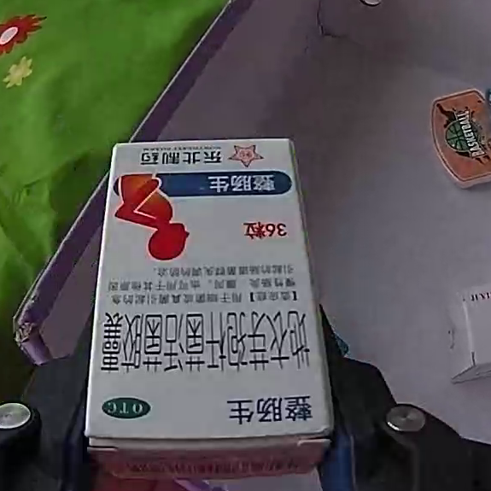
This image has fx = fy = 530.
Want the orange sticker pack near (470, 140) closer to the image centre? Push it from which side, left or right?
right
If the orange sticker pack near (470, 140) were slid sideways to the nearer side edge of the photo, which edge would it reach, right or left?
right
